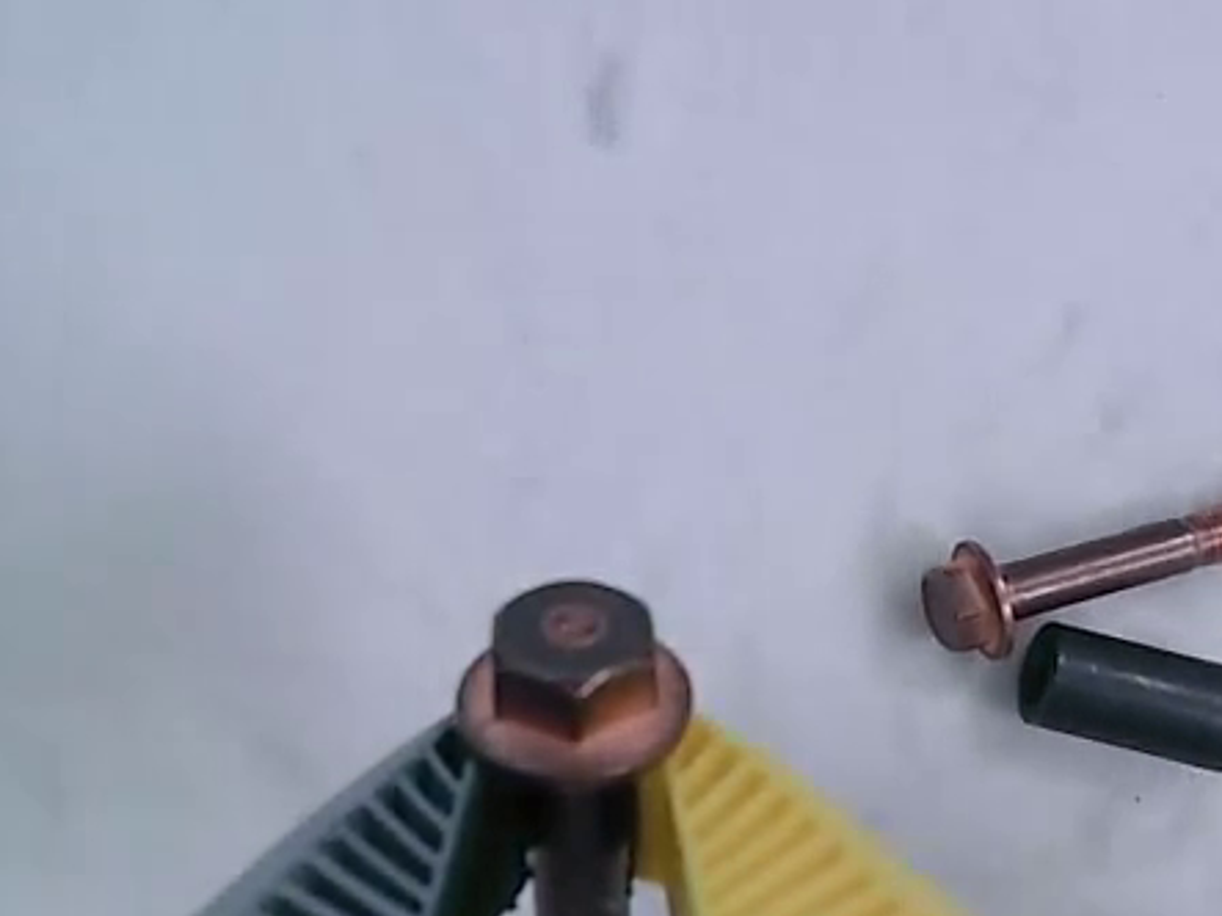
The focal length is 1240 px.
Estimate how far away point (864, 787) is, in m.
0.218
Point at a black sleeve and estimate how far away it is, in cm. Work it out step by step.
Location: (1135, 696)
Endpoints: (1125, 750), (1151, 645)
Apparent size = √((1151 − 1125)² + (750 − 645)²) = 108 px
Actual size ≈ 1.8 cm
Distance from the camera = focal length × actual size ÷ apparent size = 1240 × 1.8 ÷ 108 = 20.7 cm
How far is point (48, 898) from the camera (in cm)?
21.7
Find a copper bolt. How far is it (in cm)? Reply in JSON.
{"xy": [575, 677], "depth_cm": 10.6}
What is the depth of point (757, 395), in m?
0.228
